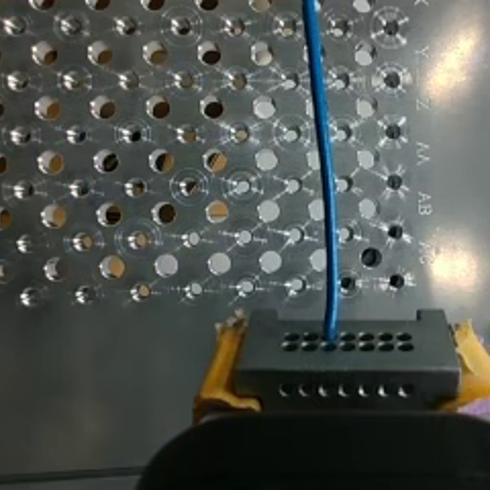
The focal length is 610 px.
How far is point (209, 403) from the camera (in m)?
0.11
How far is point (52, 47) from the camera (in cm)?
22.9
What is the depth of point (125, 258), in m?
0.24
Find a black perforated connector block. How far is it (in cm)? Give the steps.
Location: (388, 368)
Opposite edges: (239, 360), (456, 360)
Size in pixels = 456 - 239 = 217 px
True size ≈ 3.9 cm
Depth = focal length * true size / size in pixels = 610 * 3.9 / 217 = 11.0 cm
